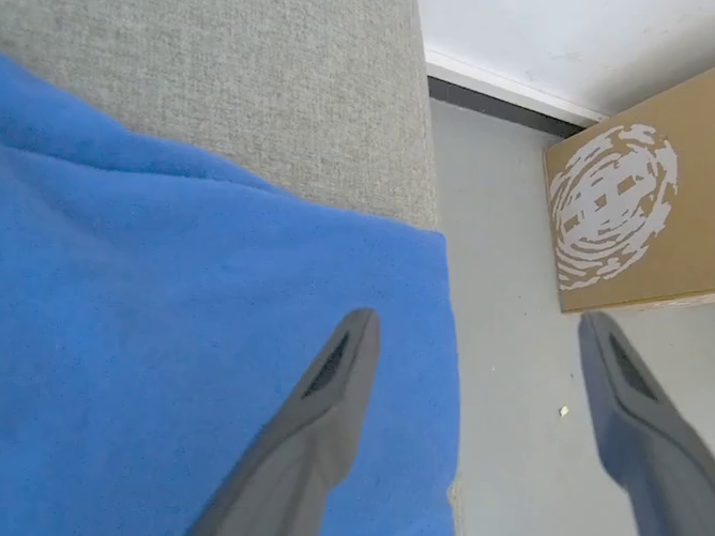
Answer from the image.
- camera-to-point [16, 200] distance: 0.125 meters
- point [450, 25] → point [597, 58] length: 0.181 meters
- point [474, 464] depth value: 0.584 meters
- point [597, 58] z distance from camera: 0.556 meters
- less depth (point [450, 25] vs point [438, 512]): point [438, 512]
- point [172, 442] observed depth: 0.142 meters
- distance camera to point [521, 77]: 0.610 meters
